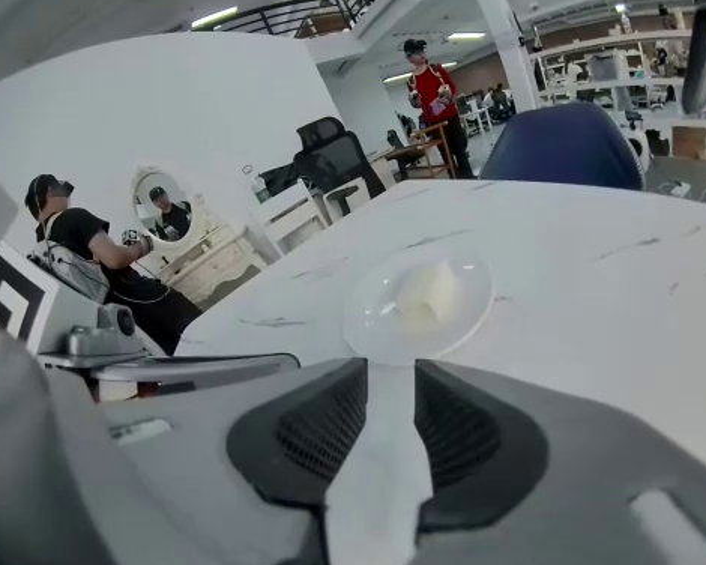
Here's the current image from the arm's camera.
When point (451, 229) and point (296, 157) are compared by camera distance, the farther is point (296, 157).
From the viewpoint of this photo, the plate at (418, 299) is 7.6 inches away.
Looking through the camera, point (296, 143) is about 65.5 inches away.
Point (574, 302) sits 4.7 inches from the camera.
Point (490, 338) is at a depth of 5.7 inches.
